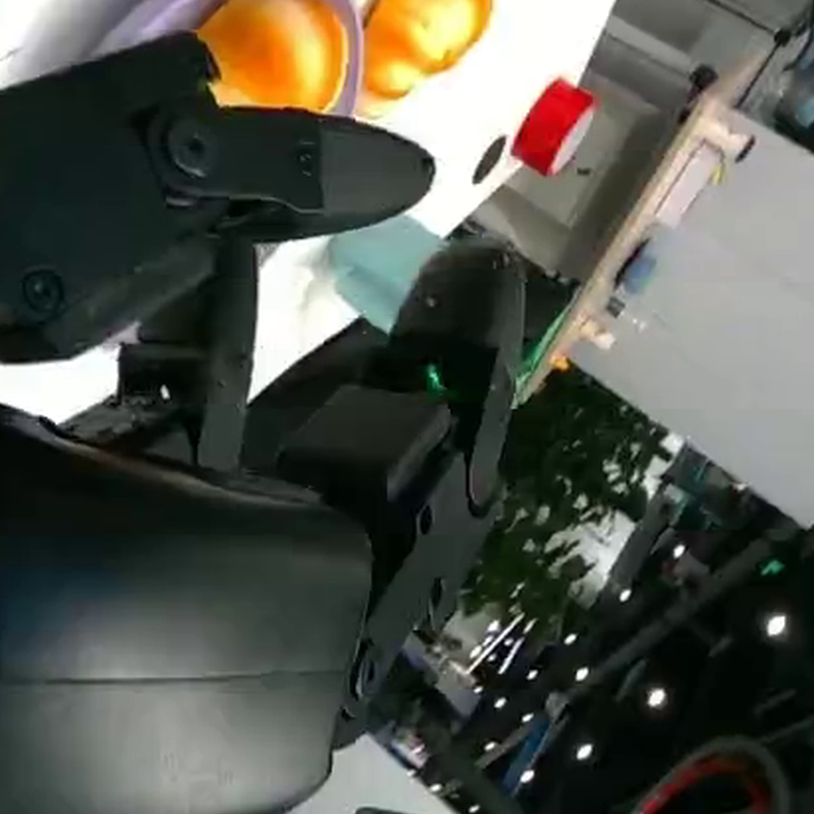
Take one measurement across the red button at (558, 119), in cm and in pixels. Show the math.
Real span ≈ 9.2 cm
Edges: (530, 167), (578, 87)
Span in pixels = √((578 - 530)² + (167 - 87)²) = 93 px
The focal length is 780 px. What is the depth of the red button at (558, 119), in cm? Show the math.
Depth = focal length × real span / span in pixels = 780 × 9.2 / 93 = 77.2 cm
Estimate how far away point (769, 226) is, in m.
2.121
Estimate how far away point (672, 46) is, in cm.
208.7
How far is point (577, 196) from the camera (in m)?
2.123
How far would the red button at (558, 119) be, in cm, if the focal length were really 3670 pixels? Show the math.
Depth = focal length × real span / span in pixels = 3670 × 9.2 / 93 = 363.1 cm
